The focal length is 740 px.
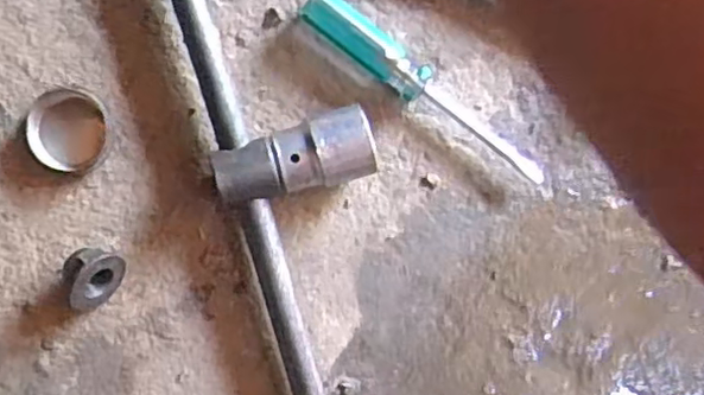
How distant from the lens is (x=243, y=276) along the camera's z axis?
0.462 metres

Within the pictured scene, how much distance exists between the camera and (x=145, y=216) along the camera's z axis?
458 mm

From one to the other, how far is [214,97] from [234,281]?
115mm

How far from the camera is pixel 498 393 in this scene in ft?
1.619

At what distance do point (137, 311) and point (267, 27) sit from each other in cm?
19.7

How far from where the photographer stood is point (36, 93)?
1.461ft

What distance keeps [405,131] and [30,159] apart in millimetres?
236

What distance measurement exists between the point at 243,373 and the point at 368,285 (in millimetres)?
98

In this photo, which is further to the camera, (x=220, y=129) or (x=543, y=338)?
(x=543, y=338)

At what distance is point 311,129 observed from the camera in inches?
17.08

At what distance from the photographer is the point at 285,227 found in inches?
18.51

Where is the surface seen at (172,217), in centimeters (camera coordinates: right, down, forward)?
(-11.4, 1.3, 46.0)

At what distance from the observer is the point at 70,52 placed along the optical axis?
44.8 centimetres

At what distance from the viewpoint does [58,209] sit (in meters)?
0.449

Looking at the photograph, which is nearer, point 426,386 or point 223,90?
point 223,90

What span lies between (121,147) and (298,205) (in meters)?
0.117

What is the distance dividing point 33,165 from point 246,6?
0.542 feet

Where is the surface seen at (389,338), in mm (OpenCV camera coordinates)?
(23, 92, 483)

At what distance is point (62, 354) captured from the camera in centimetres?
44.9

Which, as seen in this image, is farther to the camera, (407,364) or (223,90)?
(407,364)

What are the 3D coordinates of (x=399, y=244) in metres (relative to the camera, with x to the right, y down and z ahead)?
(0.029, 0.031, 0.484)
